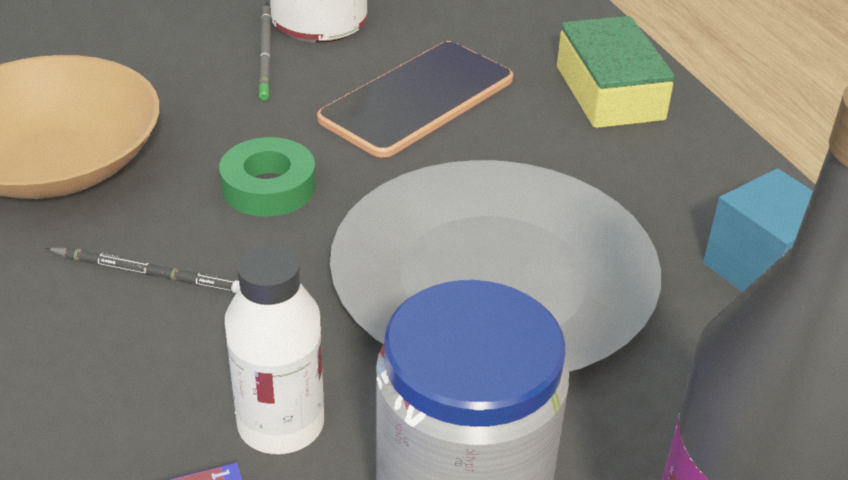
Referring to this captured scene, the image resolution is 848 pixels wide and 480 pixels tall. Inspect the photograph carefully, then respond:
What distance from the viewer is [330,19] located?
36.33 inches

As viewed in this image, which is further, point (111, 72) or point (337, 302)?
point (111, 72)

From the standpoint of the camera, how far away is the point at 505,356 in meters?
0.488

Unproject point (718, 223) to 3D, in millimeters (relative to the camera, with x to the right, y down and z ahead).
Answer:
(184, -10, 719)

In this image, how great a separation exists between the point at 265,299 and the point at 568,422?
0.629ft

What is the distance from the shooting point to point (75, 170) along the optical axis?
79.4 cm

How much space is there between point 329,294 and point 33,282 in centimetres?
18.4

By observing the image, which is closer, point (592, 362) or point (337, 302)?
point (592, 362)

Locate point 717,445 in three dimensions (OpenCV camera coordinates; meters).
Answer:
(0.105, 0.073, 0.410)

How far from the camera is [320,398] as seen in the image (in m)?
0.613

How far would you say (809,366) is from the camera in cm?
37.9

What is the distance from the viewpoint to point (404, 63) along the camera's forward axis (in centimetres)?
90.5

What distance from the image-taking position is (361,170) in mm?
810

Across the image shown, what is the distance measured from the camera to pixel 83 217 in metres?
0.762

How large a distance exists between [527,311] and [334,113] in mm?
379

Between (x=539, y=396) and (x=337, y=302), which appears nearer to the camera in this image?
(x=539, y=396)

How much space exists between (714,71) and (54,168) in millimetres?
1959

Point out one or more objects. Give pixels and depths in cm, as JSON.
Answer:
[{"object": "bowl", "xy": [69, 123], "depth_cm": 83.6}, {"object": "pen", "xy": [148, 269], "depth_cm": 71.5}]
